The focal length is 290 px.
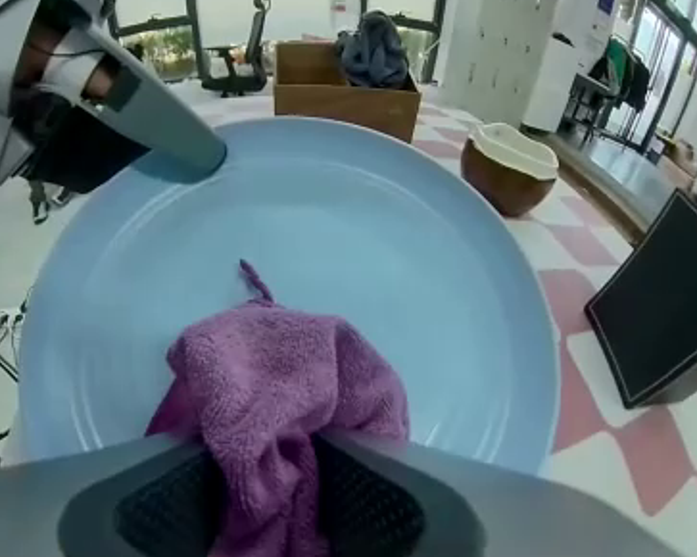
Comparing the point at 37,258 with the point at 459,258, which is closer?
the point at 459,258

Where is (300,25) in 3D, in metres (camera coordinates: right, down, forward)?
(-0.328, -2.386, 2.221)

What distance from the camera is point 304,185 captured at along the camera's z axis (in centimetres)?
16.9

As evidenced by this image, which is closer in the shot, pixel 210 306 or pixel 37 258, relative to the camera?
pixel 210 306

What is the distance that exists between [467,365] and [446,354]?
13mm

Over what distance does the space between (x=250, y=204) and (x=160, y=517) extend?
0.510ft

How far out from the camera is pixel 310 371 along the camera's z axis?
10.0 cm

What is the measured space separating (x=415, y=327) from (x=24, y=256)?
2079 mm

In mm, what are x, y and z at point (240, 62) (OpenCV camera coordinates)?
(-824, -1867, 2026)

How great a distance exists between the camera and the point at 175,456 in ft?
0.212

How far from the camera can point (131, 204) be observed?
13.2 centimetres

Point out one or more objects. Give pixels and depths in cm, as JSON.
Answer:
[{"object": "purple cloth", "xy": [281, 419], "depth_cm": 8.7}]

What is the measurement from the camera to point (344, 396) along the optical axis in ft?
0.346

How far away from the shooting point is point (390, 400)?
0.367ft

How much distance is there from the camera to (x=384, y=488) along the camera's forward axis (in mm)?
67

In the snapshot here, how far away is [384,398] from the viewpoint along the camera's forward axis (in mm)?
111

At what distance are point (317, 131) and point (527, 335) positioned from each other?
0.167 m
